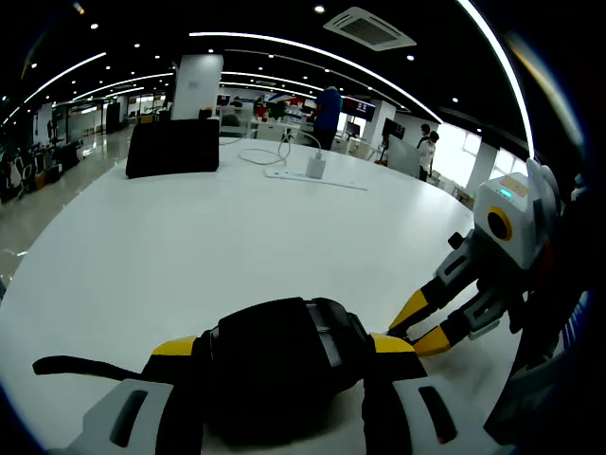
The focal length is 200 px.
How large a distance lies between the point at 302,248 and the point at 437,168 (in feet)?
21.134

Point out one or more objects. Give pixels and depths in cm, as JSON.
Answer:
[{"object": "black tape measure", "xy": [279, 374], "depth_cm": 6.3}, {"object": "table", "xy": [284, 237], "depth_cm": 26.5}]

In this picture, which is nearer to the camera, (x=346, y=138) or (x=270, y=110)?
(x=270, y=110)

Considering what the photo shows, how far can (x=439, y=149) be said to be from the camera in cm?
438.5

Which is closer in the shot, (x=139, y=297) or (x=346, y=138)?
(x=139, y=297)

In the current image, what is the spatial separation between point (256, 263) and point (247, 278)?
0.023 metres

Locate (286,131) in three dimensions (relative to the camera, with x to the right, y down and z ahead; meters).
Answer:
(-0.102, -1.783, 2.916)

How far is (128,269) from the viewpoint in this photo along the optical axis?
6.21 inches

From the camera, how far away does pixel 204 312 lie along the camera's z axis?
15.1cm

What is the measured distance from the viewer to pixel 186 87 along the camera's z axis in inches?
138.12

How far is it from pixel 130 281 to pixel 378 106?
7.133 metres

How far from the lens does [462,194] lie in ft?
12.178

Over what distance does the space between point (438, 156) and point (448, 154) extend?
364 millimetres

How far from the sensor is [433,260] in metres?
0.305

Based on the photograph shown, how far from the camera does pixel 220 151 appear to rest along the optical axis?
24.01 inches

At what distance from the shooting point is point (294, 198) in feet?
1.240

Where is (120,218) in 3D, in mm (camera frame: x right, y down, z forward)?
(-255, -35, 218)

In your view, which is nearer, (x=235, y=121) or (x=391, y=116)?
(x=235, y=121)
